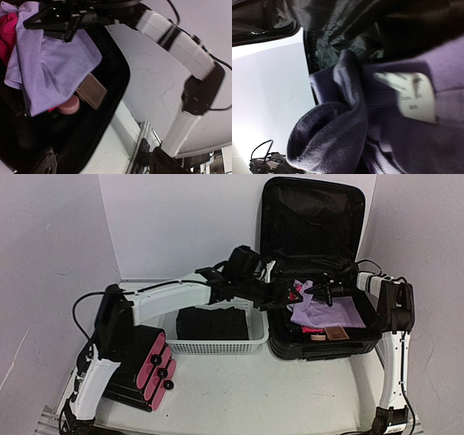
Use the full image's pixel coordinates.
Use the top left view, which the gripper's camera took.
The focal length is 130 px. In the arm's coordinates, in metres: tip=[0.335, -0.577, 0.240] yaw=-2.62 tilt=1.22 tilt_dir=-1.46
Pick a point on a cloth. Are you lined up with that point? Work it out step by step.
Cloth: pixel (49, 70)
Spot straight below the gripper: (32, 154)
Offset right in the image ≈ -0.019 m (measured in the arm's xy plane; from this camera angle, the point appears right of the landing spot)
Offset up in the image ≈ 0.146 m
Image right, in the arm's axes = (cos(yaw), sin(yaw)) = (cos(-2.62), sin(-2.62)) = (-0.867, -0.498)
Image up, in the arm's axes = (-sin(yaw), cos(yaw)) = (0.498, -0.867)
Move = offset right × image right + offset up × image up = -0.019 × (-0.867, -0.498) + 0.146 × (0.498, -0.867) = (0.089, -0.117) m
Target = tip + move = (0.335, -0.577) + (0.089, -0.117) = (0.424, -0.694) m
Length of the move = √(0.089² + (-0.117)²) = 0.147 m
Lined up (within 0.02 m)? 0.147 ≥ 0.02, so no
